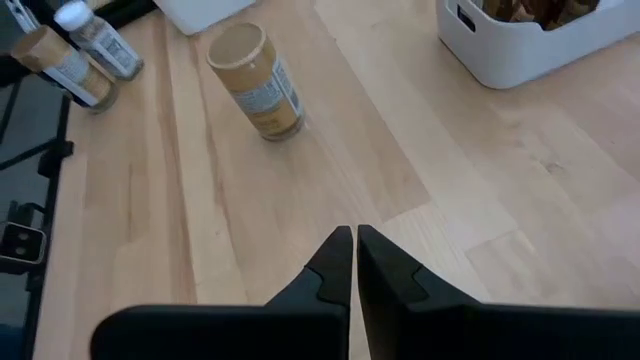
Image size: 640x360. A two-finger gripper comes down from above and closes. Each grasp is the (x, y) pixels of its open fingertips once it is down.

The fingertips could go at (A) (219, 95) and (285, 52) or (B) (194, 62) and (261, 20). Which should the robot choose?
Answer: A

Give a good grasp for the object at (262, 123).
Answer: [[214, 91], [286, 48]]

